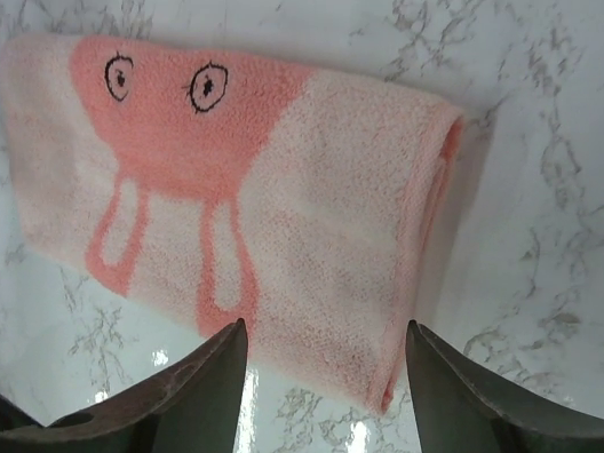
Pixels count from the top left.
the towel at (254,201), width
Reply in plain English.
The physical width of the towel at (254,201) comes out to 13 cm.
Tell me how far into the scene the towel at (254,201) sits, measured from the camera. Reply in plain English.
The z-distance from the camera to the towel at (254,201) is 18 cm.
